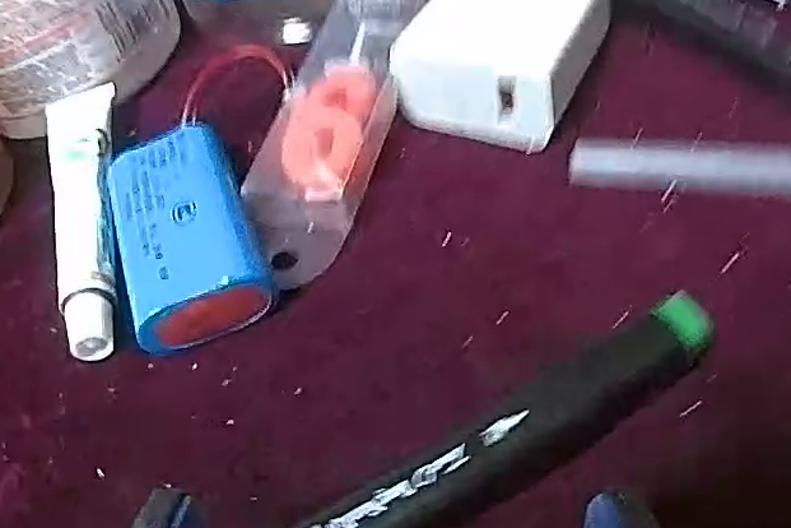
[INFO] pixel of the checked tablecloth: checked tablecloth not visible
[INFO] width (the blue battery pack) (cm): 3.5
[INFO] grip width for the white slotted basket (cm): white slotted basket not found
